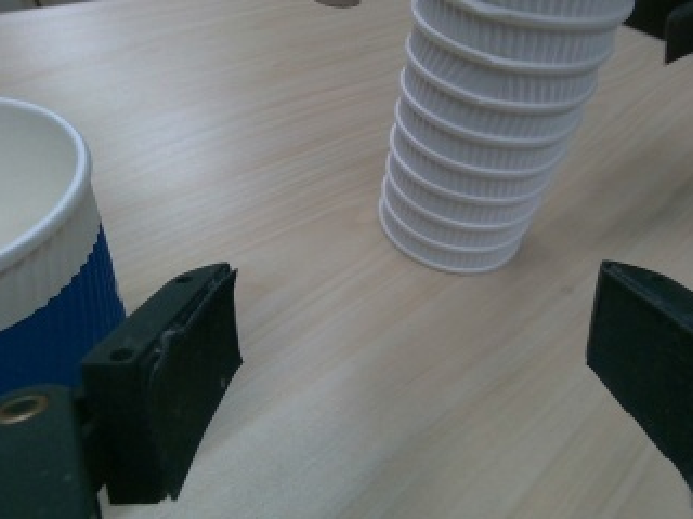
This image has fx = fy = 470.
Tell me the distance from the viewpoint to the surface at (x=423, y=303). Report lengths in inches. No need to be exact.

9 inches.

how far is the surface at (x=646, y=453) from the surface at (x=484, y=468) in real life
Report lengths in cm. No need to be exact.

7 centimeters.

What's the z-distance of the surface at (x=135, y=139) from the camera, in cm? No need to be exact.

29 centimeters.

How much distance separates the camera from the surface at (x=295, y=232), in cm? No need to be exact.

24 centimeters.

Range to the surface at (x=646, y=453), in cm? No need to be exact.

18 centimeters.

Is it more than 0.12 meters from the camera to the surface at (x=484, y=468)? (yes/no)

Yes.

